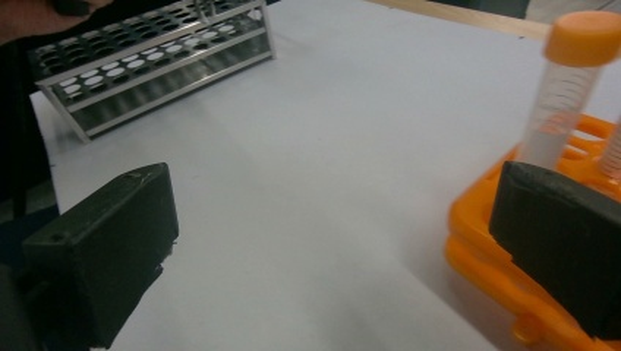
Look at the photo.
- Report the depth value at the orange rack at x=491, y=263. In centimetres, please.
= 14
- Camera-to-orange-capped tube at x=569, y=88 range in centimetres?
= 11
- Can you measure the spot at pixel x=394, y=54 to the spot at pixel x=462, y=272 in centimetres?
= 29
